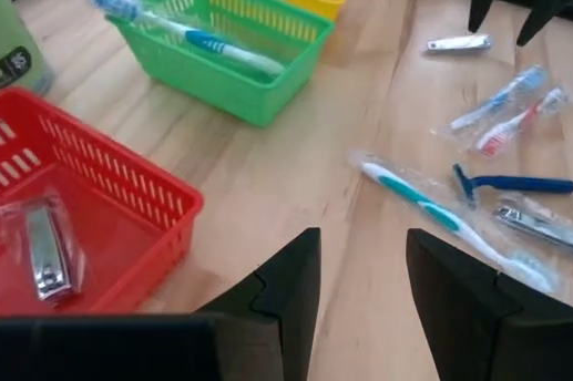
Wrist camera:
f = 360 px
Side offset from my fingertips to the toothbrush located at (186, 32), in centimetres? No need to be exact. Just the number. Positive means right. -13
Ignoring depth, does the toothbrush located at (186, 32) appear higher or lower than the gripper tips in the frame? Higher
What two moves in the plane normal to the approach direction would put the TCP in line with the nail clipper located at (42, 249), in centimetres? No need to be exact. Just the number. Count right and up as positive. -18, -5
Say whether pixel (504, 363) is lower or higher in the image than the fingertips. Lower
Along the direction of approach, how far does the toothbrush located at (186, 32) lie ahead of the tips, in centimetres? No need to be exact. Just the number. 22
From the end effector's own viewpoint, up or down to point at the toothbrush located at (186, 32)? up
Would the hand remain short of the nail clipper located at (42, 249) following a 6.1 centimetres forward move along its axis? Yes
